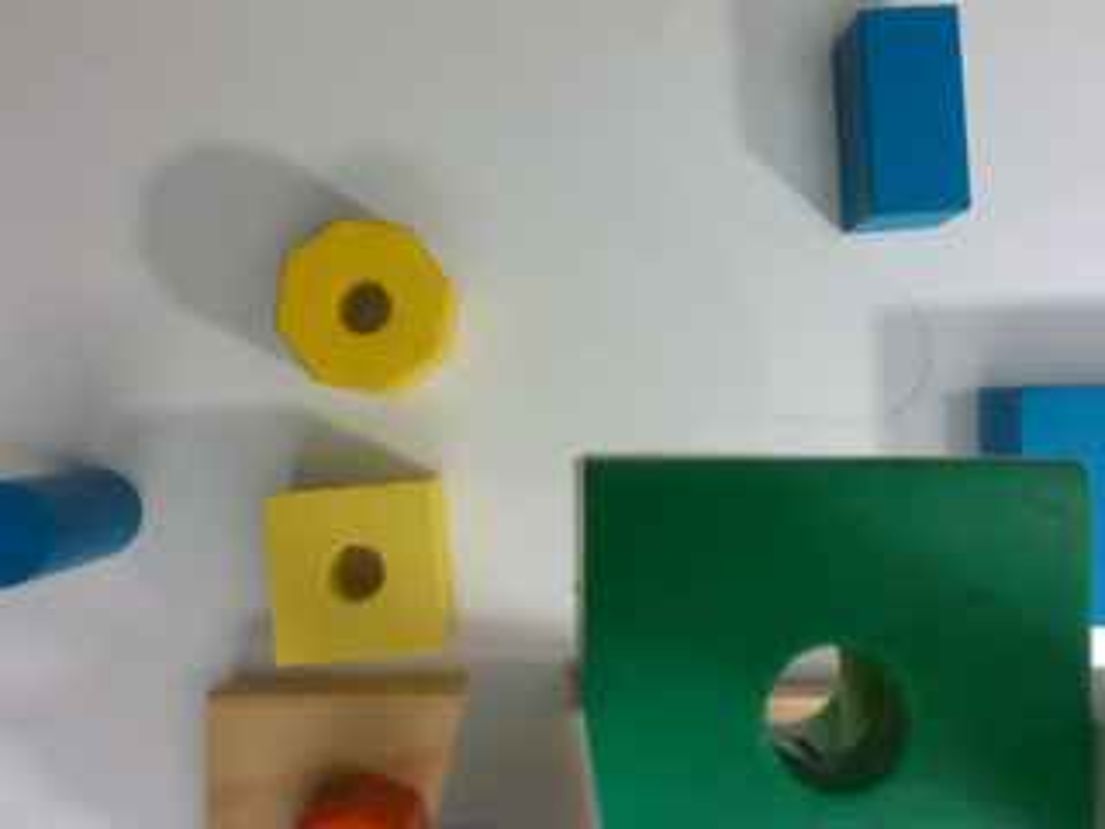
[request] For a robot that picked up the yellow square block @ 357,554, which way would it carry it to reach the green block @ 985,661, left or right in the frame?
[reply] right
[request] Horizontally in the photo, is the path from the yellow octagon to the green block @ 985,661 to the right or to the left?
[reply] right
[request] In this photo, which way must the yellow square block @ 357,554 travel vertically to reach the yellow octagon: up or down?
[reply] up
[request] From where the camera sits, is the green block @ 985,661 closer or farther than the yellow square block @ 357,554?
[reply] closer
